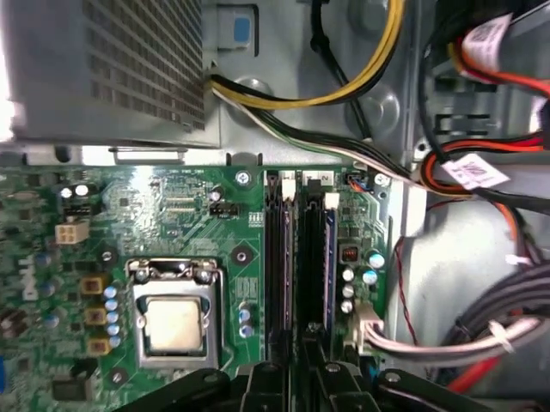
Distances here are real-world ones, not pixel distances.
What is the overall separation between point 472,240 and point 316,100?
0.137 meters

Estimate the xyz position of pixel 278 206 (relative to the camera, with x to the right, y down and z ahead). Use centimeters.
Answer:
(0.2, -0.2, 17.8)

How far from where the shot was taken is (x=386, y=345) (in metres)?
0.162

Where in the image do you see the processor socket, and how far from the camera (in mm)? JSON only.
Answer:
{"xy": [172, 319], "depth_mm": 190}

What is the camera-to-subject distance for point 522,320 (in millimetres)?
136

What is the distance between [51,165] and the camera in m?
0.185

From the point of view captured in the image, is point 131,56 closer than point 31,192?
Yes

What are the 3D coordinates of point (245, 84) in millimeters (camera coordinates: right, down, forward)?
(-16, -69, 185)

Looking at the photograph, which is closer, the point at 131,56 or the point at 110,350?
the point at 131,56

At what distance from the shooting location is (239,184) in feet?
0.602

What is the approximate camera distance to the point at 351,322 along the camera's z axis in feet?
0.599

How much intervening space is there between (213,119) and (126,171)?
57mm

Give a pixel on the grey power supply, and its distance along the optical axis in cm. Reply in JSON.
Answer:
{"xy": [113, 69], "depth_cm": 6.4}

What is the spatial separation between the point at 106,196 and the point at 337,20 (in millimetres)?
155

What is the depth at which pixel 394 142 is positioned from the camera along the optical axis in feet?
0.619

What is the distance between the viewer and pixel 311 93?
18.5 cm

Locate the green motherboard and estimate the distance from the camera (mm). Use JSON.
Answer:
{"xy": [172, 215], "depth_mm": 186}

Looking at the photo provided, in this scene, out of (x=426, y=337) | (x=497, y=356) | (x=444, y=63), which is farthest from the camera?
(x=426, y=337)

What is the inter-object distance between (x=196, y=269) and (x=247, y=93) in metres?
0.097

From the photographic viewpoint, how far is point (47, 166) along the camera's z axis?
0.183 m
